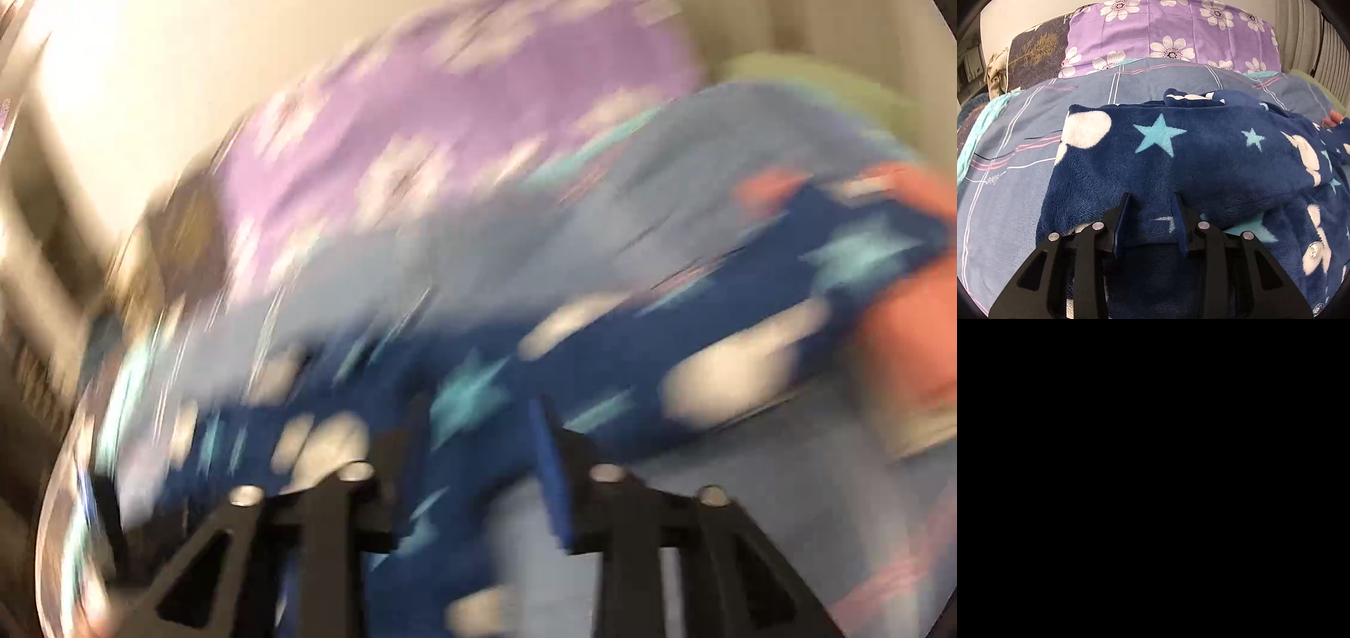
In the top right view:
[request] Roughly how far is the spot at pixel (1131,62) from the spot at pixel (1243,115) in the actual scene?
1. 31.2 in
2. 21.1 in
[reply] 2
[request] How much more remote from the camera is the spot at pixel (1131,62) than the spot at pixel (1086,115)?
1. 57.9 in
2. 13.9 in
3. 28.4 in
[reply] 2
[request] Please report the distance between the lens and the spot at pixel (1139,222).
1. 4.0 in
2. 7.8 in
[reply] 1
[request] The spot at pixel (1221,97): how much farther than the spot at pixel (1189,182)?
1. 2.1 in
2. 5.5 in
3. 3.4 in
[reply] 2
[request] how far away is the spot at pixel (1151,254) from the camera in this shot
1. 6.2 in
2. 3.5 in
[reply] 2
